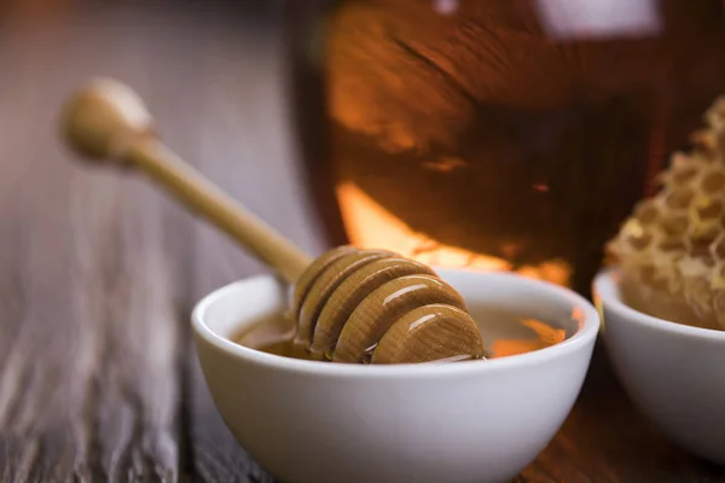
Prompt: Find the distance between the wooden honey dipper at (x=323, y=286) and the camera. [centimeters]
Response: 32.2 centimeters

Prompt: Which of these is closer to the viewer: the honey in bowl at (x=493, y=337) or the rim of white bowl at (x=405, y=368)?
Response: the rim of white bowl

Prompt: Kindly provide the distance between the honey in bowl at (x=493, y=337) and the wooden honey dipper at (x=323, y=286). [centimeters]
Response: 4.7 centimeters

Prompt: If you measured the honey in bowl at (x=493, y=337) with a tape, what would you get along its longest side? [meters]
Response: 0.081 meters

